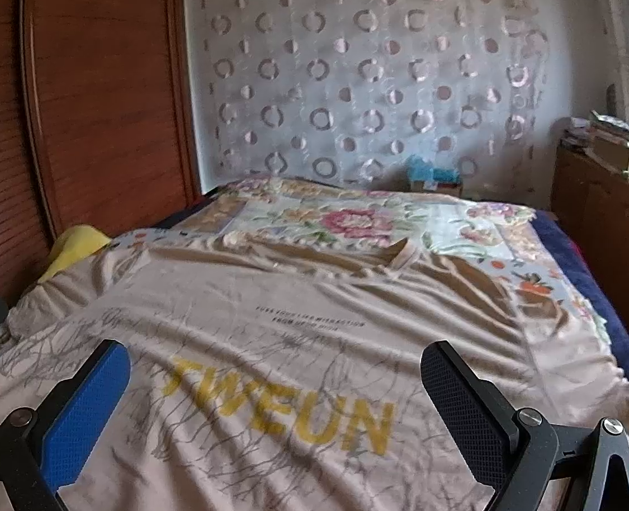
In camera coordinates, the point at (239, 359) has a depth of 269 millimetres.
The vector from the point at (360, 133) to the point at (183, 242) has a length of 1650 millimetres.
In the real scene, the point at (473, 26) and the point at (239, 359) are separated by 2006 millimetres, point to point.
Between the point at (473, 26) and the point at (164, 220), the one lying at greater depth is the point at (473, 26).
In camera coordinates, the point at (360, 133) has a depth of 1896 millimetres.
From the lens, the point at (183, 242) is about 457 millimetres away.
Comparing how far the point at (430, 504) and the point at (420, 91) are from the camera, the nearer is the point at (430, 504).
